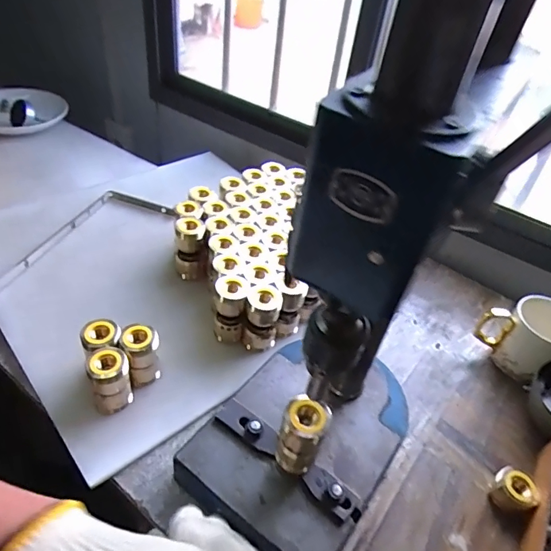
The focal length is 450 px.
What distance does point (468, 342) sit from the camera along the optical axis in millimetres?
665

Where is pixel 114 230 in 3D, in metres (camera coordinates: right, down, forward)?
(-0.263, -0.074, 0.735)

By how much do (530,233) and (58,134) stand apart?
0.902m

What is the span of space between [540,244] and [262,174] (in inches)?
17.79

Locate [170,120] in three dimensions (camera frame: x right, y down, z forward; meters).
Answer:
(-0.235, -0.346, 1.004)

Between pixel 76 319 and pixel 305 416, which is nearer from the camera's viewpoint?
pixel 305 416

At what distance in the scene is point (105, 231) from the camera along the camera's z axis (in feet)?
2.386

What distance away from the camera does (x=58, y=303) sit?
61.4cm

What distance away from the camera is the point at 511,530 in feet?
1.569

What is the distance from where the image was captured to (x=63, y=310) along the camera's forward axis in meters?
0.609

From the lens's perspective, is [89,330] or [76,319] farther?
[76,319]

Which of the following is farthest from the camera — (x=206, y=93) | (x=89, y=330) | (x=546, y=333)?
(x=206, y=93)

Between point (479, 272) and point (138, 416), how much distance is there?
59.0cm

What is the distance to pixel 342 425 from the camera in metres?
0.488

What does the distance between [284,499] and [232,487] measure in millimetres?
51

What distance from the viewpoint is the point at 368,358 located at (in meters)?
0.480

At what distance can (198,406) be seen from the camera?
529mm

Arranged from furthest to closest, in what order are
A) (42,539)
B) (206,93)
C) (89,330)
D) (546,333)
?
1. (206,93)
2. (546,333)
3. (89,330)
4. (42,539)

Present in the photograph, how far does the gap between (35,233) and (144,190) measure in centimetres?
22.0

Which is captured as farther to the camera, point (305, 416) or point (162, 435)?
point (162, 435)

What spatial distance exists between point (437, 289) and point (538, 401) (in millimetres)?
241

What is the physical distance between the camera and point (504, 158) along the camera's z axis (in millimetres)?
214

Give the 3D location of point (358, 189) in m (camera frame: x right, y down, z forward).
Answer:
(0.037, -0.039, 0.201)
